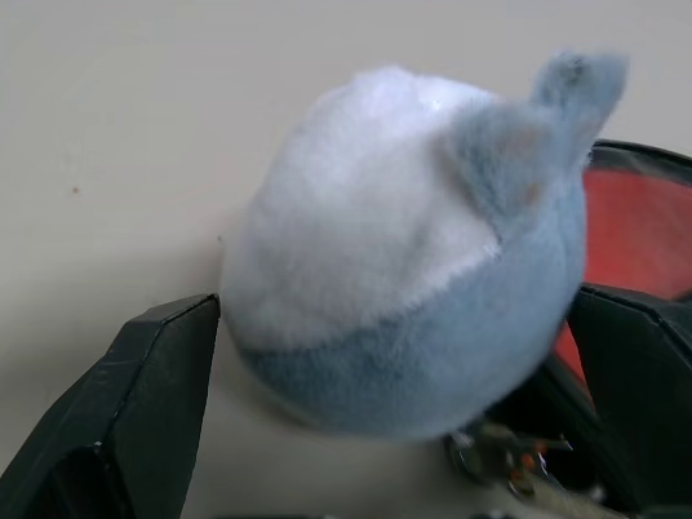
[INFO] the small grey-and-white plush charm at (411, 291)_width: 6.1 cm.
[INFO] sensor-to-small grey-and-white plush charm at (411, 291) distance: 7.0 cm.
